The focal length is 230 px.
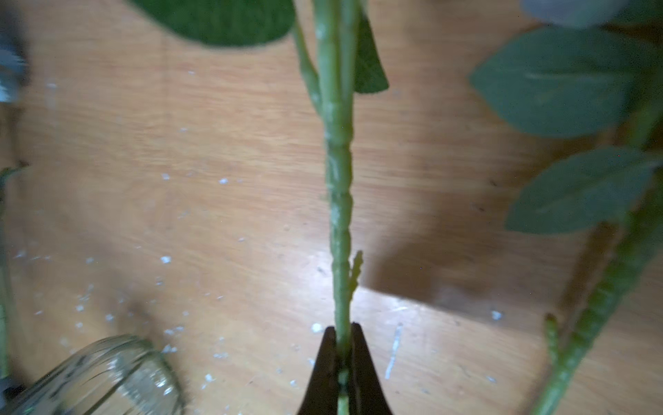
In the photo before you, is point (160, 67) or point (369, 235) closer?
point (369, 235)

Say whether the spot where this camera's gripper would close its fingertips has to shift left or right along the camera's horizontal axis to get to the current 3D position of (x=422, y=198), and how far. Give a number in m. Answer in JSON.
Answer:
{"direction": "right", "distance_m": 0.034}

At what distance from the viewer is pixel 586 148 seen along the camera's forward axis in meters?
0.073

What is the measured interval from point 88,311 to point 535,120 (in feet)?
1.176

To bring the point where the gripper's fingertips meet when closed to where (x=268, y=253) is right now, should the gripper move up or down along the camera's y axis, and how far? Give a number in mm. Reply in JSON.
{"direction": "up", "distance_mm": 26}

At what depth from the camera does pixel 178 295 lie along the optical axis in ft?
0.546

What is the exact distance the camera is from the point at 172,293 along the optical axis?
0.552 feet

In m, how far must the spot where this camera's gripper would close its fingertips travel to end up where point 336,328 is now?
0.017

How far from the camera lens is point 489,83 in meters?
0.077

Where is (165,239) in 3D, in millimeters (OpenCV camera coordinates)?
(-115, 22, 157)

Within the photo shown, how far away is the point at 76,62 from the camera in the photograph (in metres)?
0.148

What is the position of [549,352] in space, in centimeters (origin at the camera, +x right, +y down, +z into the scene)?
(8.3, 5.3, 9.0)

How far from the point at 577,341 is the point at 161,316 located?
0.247 metres

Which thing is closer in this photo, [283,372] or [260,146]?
[260,146]

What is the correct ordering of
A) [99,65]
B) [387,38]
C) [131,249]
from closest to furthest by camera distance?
[387,38] < [99,65] < [131,249]

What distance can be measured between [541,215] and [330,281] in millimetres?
89

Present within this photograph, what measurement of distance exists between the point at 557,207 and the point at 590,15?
5.1cm

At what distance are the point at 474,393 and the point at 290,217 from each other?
113 mm

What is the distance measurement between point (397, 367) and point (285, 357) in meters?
0.068

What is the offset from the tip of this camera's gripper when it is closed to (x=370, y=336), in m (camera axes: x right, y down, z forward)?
(0.017, 0.011, 0.021)

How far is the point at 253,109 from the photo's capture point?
111 millimetres

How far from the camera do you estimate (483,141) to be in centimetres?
8.2

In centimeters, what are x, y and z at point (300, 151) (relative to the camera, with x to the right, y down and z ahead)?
(-1.6, -2.3, 10.7)

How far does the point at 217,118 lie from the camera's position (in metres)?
0.120

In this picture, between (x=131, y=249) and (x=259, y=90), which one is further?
(x=131, y=249)

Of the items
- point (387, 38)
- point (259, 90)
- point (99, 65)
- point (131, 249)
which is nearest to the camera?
point (387, 38)

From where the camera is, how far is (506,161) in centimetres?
8.1
